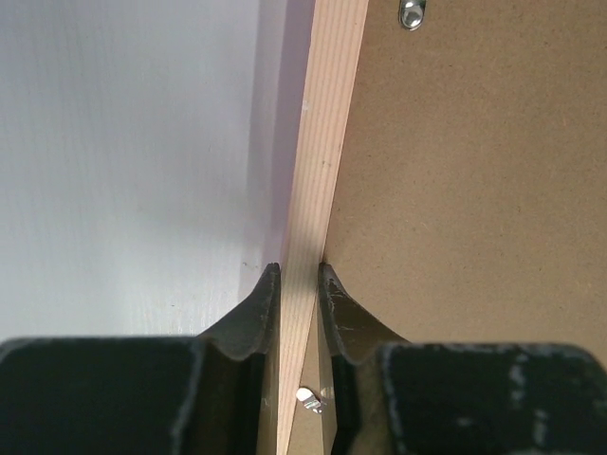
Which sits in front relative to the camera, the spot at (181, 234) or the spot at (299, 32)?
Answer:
the spot at (299, 32)
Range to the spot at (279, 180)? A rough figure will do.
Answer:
about 0.14 m
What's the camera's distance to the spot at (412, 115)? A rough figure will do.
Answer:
about 0.13 m
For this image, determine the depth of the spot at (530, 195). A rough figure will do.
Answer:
about 0.14 m
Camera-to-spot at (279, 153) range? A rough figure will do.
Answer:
about 0.14 m
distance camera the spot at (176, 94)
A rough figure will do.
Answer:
about 0.13 m
